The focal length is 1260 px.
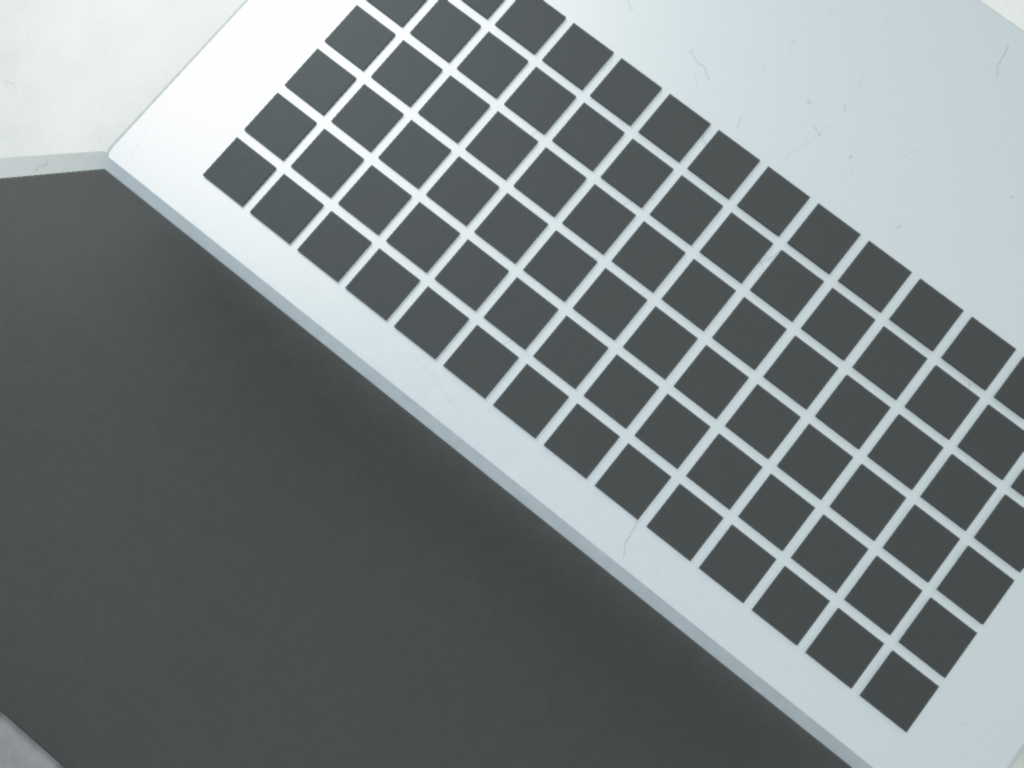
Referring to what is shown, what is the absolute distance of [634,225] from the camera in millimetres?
385

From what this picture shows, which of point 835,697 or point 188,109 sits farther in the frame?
point 188,109

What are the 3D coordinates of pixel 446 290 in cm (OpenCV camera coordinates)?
(-2.0, -2.8, 38.0)

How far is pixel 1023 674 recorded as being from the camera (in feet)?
1.177

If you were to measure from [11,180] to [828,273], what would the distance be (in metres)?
0.235

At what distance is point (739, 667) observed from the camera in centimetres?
35.5

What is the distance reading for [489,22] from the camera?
0.398m

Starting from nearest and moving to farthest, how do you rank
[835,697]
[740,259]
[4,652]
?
1. [4,652]
2. [835,697]
3. [740,259]

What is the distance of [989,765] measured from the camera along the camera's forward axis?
354mm

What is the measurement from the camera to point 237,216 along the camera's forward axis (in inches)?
15.13

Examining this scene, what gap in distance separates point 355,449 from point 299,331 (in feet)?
0.174

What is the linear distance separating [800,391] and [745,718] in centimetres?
9.8

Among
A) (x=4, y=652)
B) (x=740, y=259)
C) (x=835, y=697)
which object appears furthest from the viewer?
(x=740, y=259)

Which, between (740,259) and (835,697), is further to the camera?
(740,259)

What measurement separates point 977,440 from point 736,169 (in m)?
0.108

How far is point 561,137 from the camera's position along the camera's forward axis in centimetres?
38.9

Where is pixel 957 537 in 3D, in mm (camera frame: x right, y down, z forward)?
(129, 44, 365)

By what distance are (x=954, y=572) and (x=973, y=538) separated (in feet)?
0.039

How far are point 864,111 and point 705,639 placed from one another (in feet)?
0.558

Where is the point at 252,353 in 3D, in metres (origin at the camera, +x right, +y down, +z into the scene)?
(-0.069, -0.008, 0.338)

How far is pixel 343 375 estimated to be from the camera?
359 mm

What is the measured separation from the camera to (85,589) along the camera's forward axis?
0.752 feet

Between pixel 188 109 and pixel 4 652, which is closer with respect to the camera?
pixel 4 652
